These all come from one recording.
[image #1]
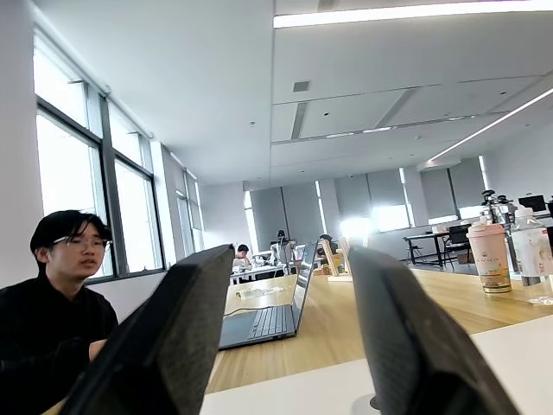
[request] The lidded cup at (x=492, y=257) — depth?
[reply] 58.8cm
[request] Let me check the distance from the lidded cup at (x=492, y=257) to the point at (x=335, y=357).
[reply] 44.1cm
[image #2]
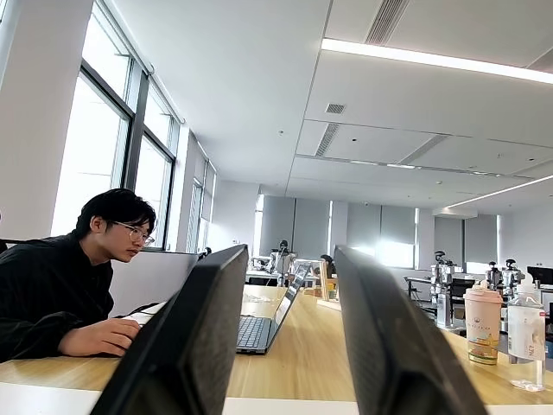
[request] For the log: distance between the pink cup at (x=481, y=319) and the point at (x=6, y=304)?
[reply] 103.2cm
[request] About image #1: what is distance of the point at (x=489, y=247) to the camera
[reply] 58.8cm
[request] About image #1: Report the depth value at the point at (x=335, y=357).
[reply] 42.7cm
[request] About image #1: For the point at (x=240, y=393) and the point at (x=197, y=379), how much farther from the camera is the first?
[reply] 28.6cm
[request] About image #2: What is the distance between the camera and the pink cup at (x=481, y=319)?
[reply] 57.9cm
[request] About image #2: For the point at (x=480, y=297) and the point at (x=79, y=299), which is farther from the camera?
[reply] the point at (x=79, y=299)
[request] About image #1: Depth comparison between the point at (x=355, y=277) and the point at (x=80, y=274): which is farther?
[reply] the point at (x=80, y=274)
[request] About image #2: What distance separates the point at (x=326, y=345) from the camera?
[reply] 62.2cm
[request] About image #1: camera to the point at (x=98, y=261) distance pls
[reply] 82.7cm
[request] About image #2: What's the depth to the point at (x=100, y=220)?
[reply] 79.3cm
